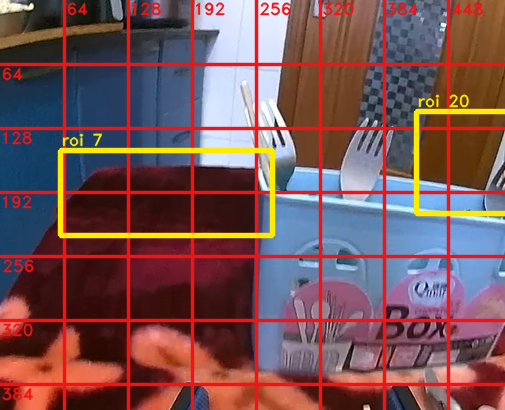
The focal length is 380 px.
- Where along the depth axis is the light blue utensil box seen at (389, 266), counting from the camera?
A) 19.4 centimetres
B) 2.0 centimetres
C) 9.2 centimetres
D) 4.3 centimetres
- A) 19.4 centimetres
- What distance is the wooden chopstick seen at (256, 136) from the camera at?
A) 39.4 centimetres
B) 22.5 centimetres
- B) 22.5 centimetres
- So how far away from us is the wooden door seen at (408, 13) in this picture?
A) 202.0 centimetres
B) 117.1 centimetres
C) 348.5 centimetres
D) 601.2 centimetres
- B) 117.1 centimetres
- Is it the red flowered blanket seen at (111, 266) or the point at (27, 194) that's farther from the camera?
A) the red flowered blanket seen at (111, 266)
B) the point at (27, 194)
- B) the point at (27, 194)
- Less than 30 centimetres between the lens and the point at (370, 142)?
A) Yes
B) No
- A) Yes
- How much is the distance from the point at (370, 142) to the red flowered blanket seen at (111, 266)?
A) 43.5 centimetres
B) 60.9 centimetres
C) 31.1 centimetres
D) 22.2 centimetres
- D) 22.2 centimetres
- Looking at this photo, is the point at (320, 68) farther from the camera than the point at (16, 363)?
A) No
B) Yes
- B) Yes
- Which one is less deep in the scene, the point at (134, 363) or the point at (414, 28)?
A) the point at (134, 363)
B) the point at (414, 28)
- A) the point at (134, 363)
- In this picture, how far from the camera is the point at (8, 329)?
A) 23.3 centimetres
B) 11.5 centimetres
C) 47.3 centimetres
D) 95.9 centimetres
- A) 23.3 centimetres
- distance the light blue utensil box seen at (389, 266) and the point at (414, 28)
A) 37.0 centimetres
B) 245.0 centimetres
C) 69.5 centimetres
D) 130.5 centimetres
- D) 130.5 centimetres
